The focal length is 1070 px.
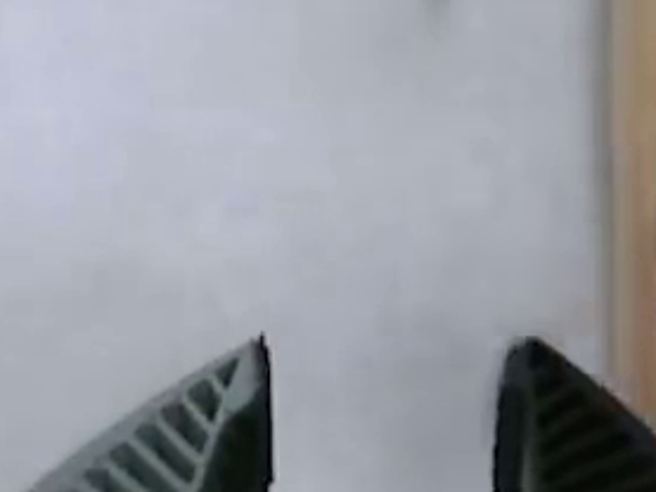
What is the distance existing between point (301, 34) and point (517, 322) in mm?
49

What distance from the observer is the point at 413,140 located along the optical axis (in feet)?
0.47

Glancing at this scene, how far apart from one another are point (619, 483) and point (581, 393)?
0.02 metres

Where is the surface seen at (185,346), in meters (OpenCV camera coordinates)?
(-0.020, 0.014, 0.152)

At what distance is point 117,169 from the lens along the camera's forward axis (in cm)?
14.9

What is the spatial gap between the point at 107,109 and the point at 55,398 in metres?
0.04

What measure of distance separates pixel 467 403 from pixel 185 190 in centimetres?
4.9

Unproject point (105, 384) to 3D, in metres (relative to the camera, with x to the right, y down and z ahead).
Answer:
(-0.032, 0.020, 0.154)

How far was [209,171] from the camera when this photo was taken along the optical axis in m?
0.15

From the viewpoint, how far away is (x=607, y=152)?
0.459 feet

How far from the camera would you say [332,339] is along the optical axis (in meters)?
0.15

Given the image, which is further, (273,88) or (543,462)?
(273,88)

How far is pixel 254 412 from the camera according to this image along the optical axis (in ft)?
0.39

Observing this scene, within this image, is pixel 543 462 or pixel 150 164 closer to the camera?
pixel 543 462

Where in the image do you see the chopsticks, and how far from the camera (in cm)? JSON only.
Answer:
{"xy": [650, 43], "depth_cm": 13.7}

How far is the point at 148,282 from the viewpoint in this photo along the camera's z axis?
0.15m

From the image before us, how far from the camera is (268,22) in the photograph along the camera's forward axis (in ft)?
0.47
